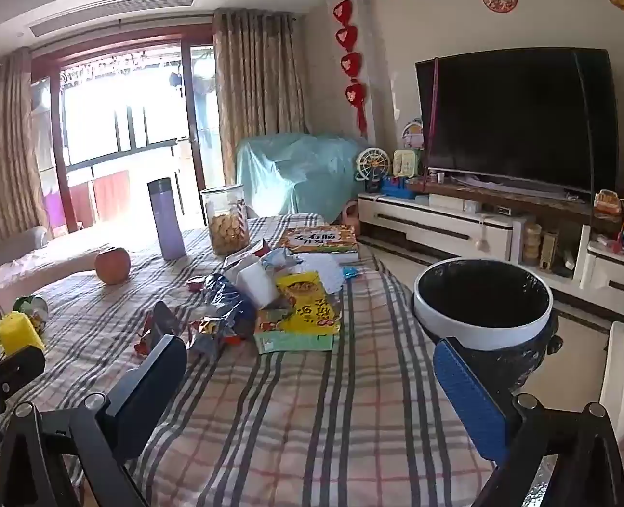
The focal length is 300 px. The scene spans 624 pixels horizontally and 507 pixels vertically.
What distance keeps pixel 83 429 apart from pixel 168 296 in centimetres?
45.7

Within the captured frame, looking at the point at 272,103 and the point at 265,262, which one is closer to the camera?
the point at 265,262

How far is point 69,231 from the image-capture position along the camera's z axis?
2.05m

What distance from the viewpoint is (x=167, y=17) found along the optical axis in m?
1.84

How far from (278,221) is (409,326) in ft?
2.00

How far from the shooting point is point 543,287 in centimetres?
31.8

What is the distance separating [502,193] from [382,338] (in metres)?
1.32

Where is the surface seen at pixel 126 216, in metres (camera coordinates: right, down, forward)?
(-2.483, -0.499, 3.401)

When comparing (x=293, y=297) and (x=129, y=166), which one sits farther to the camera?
(x=129, y=166)

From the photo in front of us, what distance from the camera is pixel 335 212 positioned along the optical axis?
2087 mm

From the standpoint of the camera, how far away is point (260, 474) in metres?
0.18

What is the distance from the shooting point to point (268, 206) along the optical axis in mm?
2219

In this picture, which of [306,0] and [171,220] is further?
[306,0]

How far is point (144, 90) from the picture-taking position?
2.92 metres

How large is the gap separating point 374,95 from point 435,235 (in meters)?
1.23

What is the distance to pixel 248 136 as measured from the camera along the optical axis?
259.9 centimetres

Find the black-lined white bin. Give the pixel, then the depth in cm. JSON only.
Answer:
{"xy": [485, 307], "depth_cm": 41.5}

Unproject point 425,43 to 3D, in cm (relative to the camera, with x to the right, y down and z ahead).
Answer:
(78.4, -143.3, 154.7)
